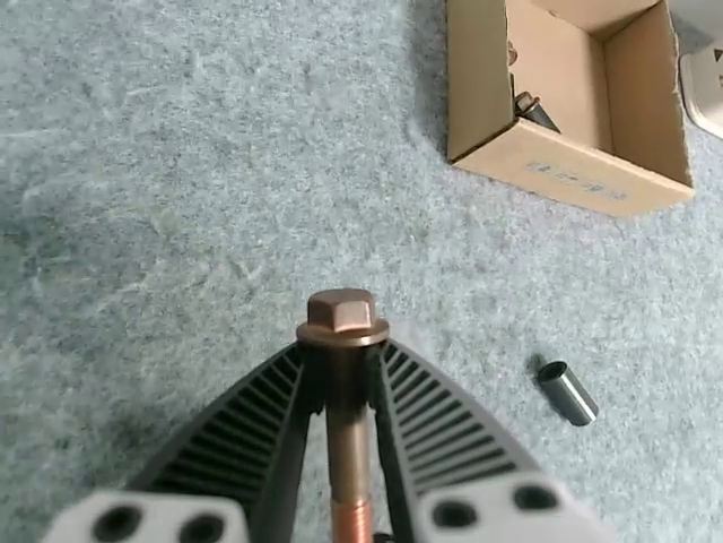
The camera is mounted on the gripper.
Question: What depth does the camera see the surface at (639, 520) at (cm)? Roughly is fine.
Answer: Estimated at 30 cm.

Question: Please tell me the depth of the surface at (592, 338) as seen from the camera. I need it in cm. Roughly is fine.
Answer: Estimated at 32 cm.

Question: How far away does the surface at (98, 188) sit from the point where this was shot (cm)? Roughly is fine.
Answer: Depth: 20 cm.

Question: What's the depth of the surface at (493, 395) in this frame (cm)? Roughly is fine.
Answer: Around 27 cm.

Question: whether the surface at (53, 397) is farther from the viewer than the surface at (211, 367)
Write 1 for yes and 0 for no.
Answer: 0

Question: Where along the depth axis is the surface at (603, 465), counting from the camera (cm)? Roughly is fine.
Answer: About 29 cm from the camera.

